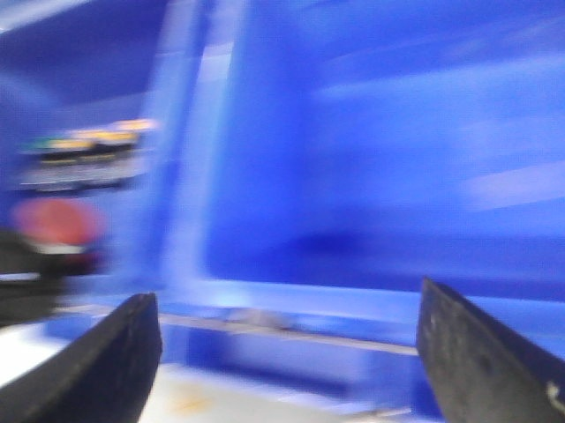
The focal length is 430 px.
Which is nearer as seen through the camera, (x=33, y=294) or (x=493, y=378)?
(x=493, y=378)

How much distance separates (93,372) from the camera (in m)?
0.08

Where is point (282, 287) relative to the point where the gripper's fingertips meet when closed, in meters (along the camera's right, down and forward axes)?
(-0.002, 0.012, 0.102)

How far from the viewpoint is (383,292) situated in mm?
195

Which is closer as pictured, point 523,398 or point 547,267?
point 523,398

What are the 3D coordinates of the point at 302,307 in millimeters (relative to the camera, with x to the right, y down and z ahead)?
(8, 50, 206)

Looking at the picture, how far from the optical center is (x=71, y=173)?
22.16 inches

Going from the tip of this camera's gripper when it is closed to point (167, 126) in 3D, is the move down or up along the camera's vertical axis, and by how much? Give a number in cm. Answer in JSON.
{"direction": "up", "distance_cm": 8.6}

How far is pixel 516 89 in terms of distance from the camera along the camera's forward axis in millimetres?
350

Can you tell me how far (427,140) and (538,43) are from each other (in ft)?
0.37

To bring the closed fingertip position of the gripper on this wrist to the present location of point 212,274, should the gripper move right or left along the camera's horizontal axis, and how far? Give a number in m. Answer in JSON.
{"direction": "left", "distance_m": 0.046}

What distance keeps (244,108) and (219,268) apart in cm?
11.7

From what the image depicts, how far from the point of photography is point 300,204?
0.39 meters

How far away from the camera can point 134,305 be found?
10.3cm

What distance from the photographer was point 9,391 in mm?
72

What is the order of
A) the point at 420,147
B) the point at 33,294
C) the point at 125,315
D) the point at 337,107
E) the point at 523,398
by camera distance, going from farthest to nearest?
the point at 337,107
the point at 420,147
the point at 33,294
the point at 125,315
the point at 523,398

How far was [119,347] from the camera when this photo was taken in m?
0.09

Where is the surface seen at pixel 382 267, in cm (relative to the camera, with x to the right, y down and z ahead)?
(8.1, 5.5, 36.4)

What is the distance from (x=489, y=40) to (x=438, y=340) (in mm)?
347

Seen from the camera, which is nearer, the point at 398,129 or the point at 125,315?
the point at 125,315

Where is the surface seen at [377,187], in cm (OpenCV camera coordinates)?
(8.1, -1.3, 38.2)

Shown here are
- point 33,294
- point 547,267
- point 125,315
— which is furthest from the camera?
point 547,267

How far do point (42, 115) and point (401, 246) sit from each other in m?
0.52

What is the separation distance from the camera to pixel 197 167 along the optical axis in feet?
0.89

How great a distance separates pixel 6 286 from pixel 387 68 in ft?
1.14

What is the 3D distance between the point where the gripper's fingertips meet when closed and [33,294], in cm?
20.7

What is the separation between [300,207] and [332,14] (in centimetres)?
17.2
